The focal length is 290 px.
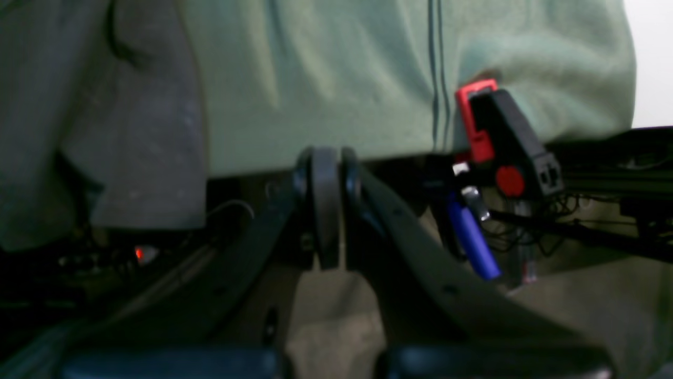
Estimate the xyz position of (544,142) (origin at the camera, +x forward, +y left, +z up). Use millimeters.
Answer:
(226, -163, 38)

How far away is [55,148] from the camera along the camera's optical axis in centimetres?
16.7

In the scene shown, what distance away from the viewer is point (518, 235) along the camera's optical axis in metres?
1.048

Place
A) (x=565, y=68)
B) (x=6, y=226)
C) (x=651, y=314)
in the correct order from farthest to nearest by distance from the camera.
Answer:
1. (x=651, y=314)
2. (x=565, y=68)
3. (x=6, y=226)

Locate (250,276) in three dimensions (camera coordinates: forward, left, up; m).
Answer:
(0.061, 0.019, -0.018)

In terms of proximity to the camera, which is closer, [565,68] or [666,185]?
[565,68]

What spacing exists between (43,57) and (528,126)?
0.294 meters

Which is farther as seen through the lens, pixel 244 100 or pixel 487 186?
pixel 487 186

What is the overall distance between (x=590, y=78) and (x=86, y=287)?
120.1 cm

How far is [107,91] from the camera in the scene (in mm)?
171

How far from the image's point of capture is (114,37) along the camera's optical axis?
0.553ft

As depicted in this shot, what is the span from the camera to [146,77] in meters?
0.175

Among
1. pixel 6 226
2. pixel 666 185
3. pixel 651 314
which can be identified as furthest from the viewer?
pixel 651 314

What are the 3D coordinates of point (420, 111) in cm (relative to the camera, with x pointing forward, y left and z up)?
(20.9, -6.1, 5.7)

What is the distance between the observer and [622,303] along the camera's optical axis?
120.7cm

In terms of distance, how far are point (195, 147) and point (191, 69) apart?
1.93 inches

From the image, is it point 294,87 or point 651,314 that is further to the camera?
point 651,314

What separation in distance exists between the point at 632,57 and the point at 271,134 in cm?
29.7

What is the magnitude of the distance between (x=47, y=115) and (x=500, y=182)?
287mm

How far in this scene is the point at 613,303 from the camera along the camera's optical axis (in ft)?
3.927

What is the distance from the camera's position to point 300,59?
0.193m

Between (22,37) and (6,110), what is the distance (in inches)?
1.65

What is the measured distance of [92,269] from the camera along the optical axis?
78.5cm
